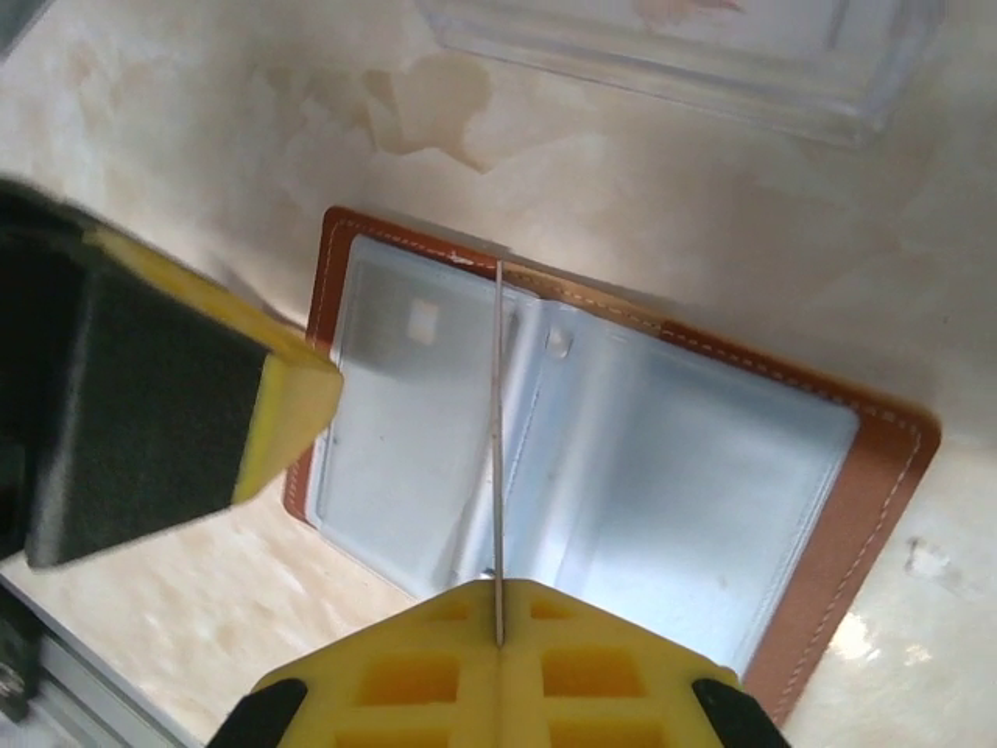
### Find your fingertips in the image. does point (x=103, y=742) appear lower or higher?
lower

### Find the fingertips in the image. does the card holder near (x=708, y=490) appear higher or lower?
higher

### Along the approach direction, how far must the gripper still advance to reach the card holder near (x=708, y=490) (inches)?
1.8in

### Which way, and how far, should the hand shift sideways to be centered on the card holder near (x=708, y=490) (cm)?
right 4.7cm

